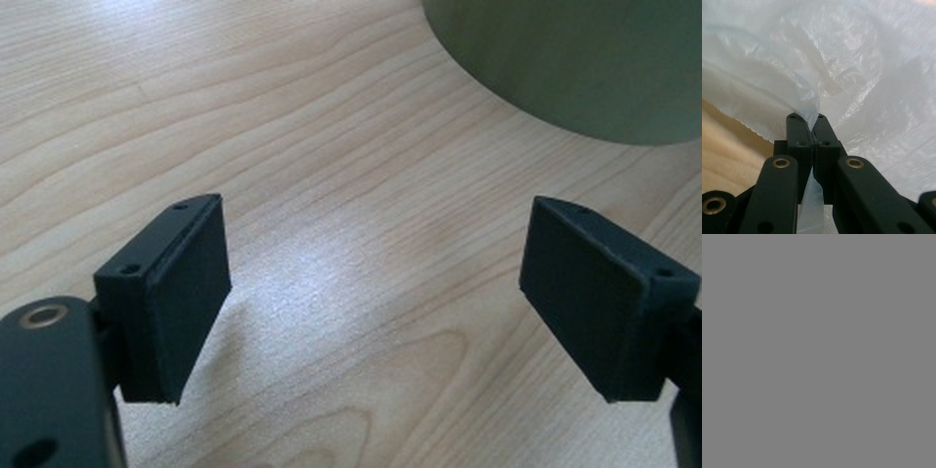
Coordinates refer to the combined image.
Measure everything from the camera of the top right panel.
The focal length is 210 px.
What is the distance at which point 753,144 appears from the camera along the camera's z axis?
124mm

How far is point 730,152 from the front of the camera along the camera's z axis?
0.120 meters

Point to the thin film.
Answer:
[814, 109]

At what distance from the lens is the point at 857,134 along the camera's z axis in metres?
0.124

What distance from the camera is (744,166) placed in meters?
0.116

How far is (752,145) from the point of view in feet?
0.406

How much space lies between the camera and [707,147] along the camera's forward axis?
12.1 centimetres
